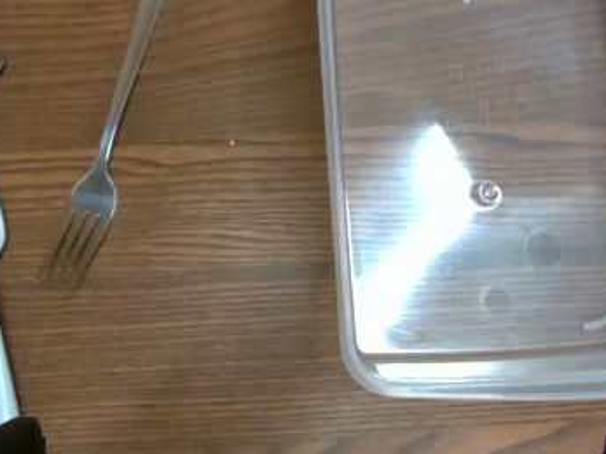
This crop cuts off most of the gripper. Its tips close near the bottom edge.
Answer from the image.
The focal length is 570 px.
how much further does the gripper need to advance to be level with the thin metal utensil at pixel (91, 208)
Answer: 20.6 centimeters
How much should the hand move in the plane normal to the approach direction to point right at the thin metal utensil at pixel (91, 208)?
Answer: 12.3 centimeters left, 4.2 centimeters down
